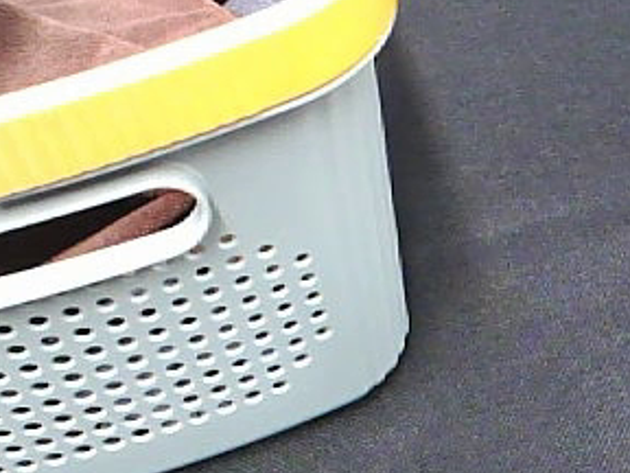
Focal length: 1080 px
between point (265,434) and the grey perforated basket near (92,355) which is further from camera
point (265,434)
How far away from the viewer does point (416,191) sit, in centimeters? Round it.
51 centimeters
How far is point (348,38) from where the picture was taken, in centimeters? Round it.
30 centimeters
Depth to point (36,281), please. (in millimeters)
328 millimeters
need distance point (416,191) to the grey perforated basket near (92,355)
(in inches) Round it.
8 inches
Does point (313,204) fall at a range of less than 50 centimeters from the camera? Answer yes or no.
yes
